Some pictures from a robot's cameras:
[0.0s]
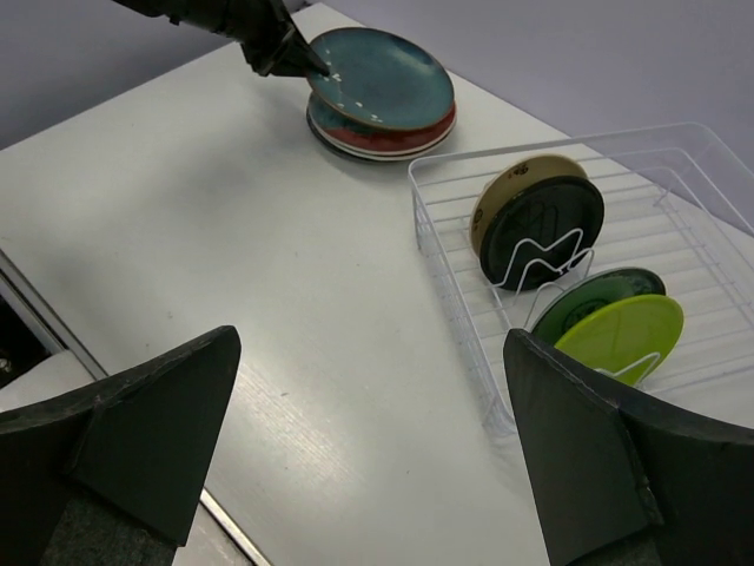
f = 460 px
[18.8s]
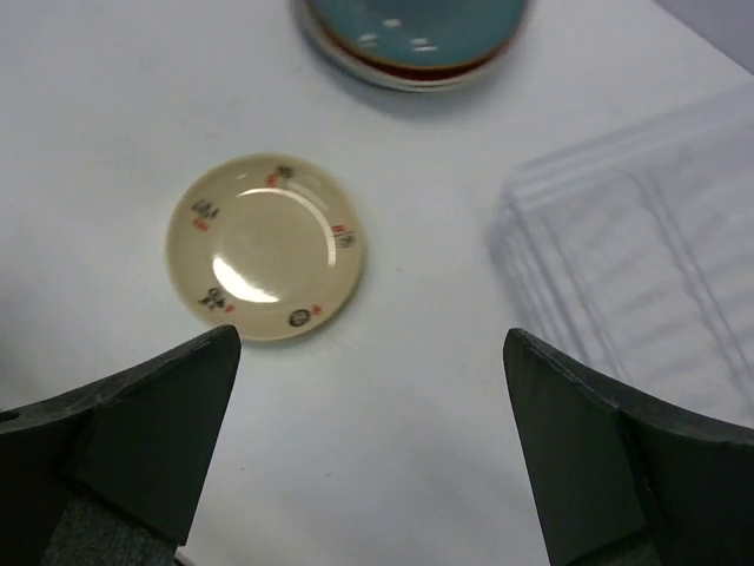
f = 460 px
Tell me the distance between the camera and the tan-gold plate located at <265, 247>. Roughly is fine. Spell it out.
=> Thirty-eight centimetres.
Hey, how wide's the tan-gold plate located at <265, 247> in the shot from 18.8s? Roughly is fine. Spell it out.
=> Sixteen centimetres.
